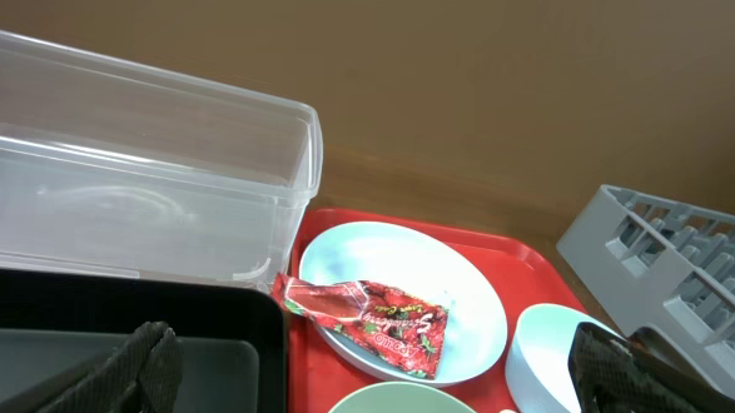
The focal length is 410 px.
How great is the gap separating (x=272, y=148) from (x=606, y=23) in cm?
48.7

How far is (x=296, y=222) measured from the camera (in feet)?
0.97

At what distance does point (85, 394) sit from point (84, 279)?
0.22 metres

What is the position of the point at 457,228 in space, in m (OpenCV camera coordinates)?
(0.105, 0.025, 0.472)

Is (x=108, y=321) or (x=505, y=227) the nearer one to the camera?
(x=108, y=321)

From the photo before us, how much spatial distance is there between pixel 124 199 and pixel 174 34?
33.6 cm

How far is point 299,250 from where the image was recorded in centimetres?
37.3

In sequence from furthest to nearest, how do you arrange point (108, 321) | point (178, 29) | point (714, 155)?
point (714, 155)
point (178, 29)
point (108, 321)

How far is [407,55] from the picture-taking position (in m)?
0.55

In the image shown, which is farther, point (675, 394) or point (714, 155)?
point (714, 155)

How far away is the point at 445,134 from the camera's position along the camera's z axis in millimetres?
617

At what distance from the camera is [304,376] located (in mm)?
276

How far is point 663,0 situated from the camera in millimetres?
536

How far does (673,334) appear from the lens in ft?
1.21

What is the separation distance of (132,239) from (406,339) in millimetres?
218

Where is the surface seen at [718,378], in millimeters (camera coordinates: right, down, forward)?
(289, 142, 327)

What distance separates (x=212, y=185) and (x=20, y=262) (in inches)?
6.00

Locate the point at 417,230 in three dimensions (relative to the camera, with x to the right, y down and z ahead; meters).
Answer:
(0.057, 0.027, 0.459)

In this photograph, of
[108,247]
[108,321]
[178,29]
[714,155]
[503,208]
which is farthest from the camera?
[714,155]

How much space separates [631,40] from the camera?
1.842ft

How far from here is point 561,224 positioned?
605 millimetres

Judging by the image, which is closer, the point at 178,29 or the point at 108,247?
the point at 108,247

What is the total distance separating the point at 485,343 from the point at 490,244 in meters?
0.16
